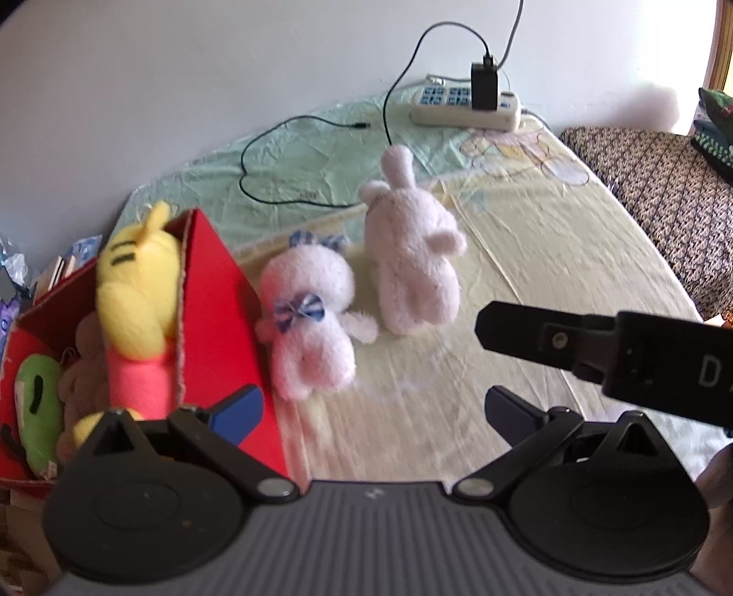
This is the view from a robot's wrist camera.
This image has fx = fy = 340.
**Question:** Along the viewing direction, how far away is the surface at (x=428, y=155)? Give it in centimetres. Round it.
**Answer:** Maybe 42 centimetres.

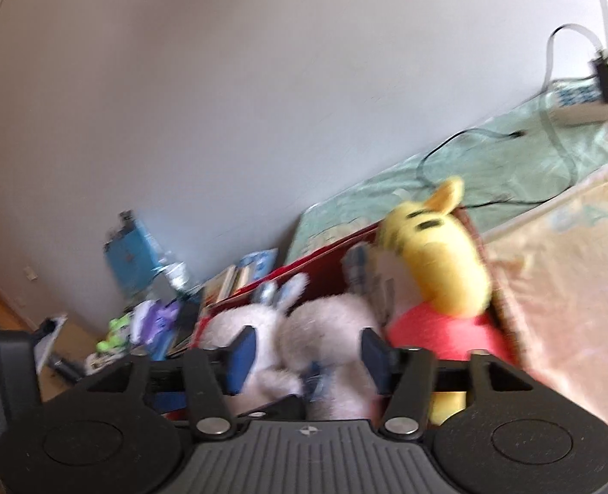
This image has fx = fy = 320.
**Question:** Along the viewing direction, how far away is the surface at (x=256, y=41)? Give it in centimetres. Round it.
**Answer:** Maybe 53 centimetres.

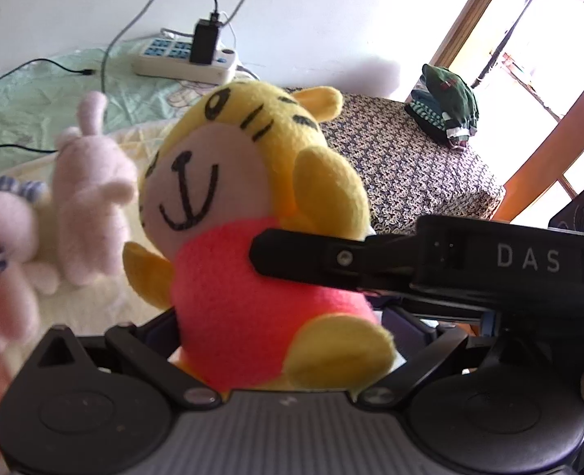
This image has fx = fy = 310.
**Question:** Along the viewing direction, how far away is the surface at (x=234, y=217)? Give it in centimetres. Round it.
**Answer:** Maybe 11 centimetres.

